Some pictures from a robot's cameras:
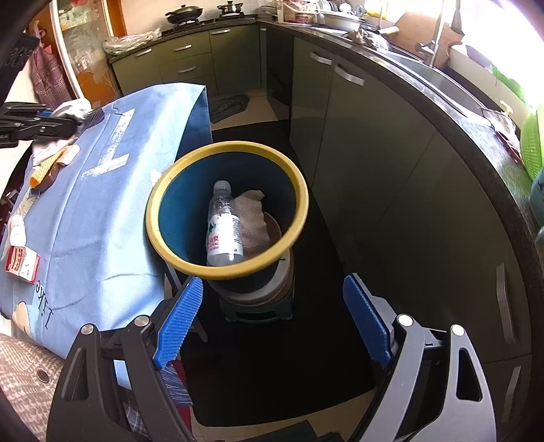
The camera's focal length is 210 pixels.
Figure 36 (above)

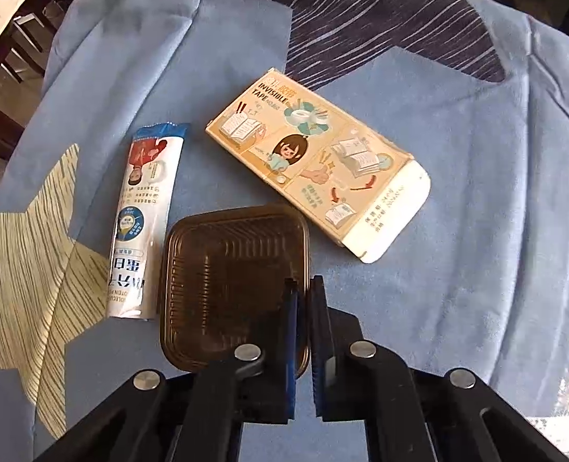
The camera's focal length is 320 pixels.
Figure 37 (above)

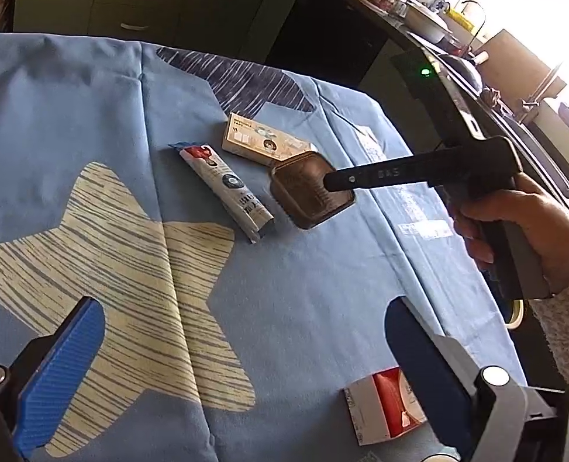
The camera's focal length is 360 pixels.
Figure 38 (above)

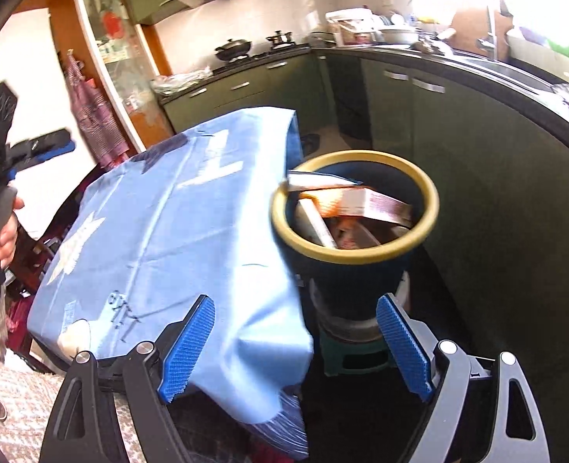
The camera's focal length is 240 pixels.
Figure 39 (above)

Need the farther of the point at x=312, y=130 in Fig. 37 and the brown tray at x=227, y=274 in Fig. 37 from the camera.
point at x=312, y=130 in Fig. 37

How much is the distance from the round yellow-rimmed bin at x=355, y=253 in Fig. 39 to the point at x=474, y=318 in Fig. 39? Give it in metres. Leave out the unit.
0.629

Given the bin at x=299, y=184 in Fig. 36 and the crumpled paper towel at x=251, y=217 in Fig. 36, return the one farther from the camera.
crumpled paper towel

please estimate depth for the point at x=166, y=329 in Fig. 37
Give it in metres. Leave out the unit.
0.135

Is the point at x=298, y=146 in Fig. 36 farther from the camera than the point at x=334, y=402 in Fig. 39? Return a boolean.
true

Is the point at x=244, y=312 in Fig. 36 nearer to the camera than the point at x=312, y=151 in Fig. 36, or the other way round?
point at x=244, y=312 in Fig. 36

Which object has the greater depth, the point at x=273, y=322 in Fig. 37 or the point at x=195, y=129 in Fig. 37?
point at x=195, y=129 in Fig. 37

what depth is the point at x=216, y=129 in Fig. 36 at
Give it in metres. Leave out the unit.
1.461

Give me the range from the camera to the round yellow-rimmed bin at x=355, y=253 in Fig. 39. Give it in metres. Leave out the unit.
0.249

